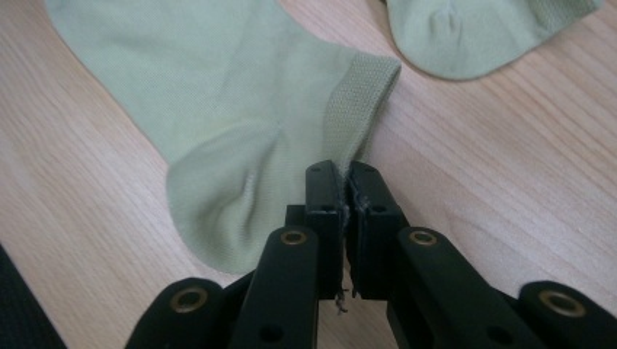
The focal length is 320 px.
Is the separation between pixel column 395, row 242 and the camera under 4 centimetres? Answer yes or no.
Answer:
No.
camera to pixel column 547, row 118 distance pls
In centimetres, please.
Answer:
Around 11.9 centimetres.
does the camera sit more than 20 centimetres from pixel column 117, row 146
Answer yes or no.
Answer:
No.
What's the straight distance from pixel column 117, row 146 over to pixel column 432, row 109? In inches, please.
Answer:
Around 4.9 inches.
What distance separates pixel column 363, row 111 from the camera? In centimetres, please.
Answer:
Around 10.0 centimetres.
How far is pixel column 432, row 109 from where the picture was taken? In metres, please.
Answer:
Around 0.122 metres.
